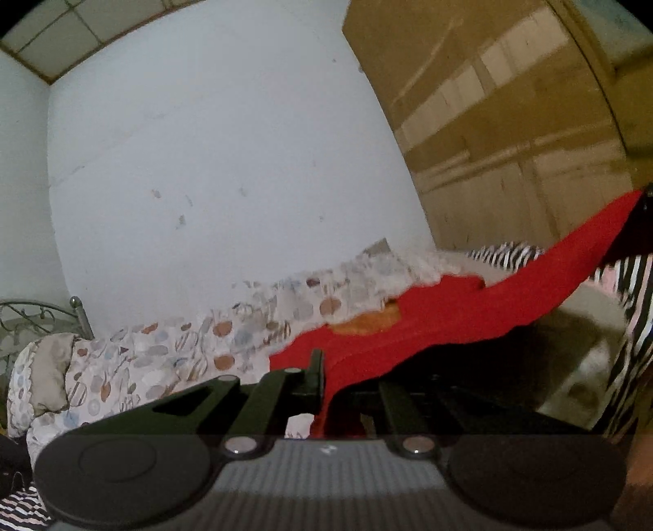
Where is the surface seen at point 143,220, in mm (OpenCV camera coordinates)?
(-1119, -373, 1542)

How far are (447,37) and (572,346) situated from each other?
3.991 ft

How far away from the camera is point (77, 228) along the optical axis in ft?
4.801

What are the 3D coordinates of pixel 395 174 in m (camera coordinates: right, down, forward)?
(0.397, -0.656, 1.721)

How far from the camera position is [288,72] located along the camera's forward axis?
1581mm

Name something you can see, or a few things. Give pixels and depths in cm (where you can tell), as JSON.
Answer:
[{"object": "spotted bedspread", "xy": [184, 360], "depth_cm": 69.2}, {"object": "red garment", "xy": [441, 323]}]

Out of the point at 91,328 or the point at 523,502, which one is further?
the point at 91,328

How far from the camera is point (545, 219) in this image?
0.852 meters

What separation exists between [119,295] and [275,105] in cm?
151.8

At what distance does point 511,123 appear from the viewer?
31.78 inches

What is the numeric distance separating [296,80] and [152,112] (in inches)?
38.00

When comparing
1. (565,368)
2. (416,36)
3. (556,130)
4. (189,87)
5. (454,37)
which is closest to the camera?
(565,368)

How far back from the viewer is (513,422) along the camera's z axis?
64 millimetres

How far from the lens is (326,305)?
2.550 feet

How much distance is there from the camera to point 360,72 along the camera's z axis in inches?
64.25

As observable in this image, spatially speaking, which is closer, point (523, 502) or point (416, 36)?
point (523, 502)

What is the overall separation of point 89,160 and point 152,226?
0.765 metres

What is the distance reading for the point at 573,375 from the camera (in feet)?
0.745
